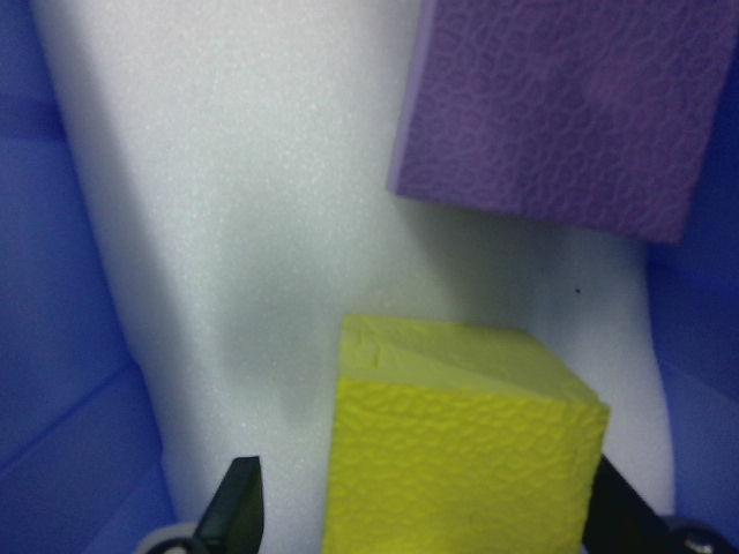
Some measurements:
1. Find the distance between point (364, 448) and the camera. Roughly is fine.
0.12m
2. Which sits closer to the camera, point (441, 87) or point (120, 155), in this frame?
Point (441, 87)
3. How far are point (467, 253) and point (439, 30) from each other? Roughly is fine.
0.08m
